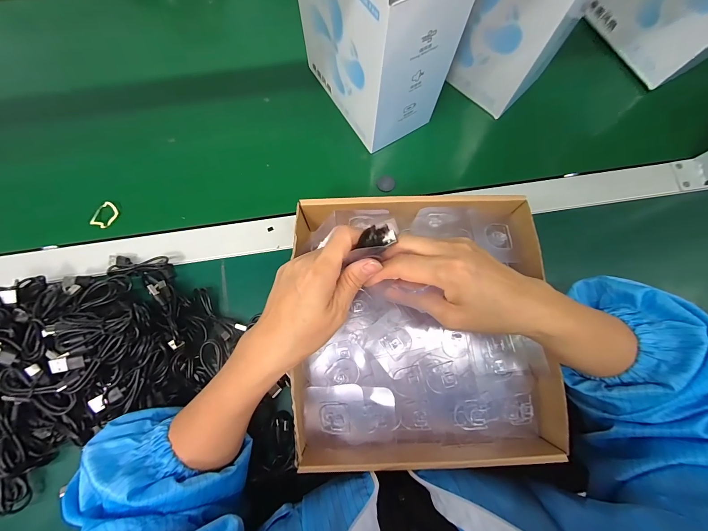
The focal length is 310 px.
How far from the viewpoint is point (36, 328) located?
0.292 meters

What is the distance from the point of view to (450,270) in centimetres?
22.2

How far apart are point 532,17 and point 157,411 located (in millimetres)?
514

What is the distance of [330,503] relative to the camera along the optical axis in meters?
0.235

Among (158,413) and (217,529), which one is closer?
(217,529)

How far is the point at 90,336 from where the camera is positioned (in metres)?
0.288

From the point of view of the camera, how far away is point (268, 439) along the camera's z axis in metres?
0.328

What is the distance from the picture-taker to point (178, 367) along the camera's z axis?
0.310m

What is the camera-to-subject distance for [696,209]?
439 millimetres

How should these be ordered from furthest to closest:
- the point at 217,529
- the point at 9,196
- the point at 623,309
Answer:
the point at 9,196, the point at 623,309, the point at 217,529

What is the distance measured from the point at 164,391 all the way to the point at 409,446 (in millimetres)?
246

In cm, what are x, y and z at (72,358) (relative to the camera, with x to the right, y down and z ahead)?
(-25.4, 8.4, 28.0)

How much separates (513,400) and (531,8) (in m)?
0.367

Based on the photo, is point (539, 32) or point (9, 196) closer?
point (539, 32)

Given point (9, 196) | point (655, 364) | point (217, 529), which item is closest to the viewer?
point (217, 529)

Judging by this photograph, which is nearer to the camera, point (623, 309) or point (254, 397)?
point (254, 397)

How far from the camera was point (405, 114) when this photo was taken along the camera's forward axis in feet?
1.182

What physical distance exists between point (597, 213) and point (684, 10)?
0.274 meters

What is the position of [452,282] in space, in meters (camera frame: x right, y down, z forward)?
(0.071, 0.012, 0.223)

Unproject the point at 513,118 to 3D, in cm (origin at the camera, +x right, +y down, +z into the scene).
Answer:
(25.8, -23.7, 49.9)

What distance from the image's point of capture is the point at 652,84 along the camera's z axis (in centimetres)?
41.0

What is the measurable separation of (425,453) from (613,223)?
51.2 cm

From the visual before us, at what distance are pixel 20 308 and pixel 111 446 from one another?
0.597ft
